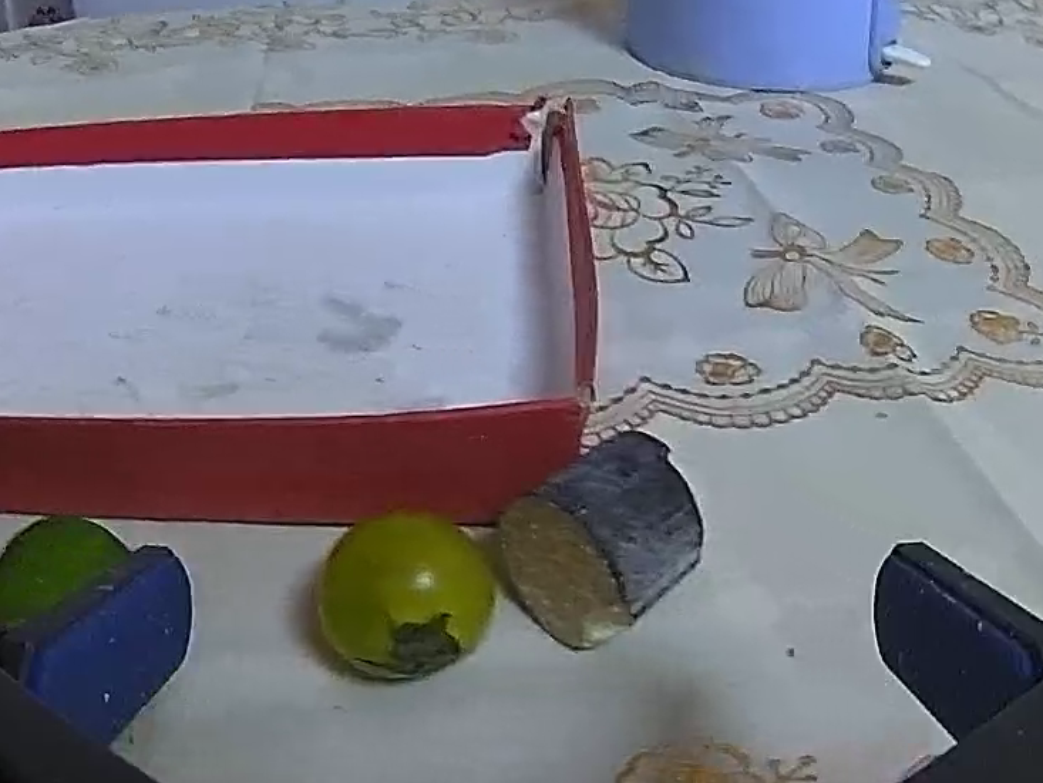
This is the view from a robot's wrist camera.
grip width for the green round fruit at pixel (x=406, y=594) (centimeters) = 3.6
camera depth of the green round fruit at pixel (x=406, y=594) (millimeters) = 191
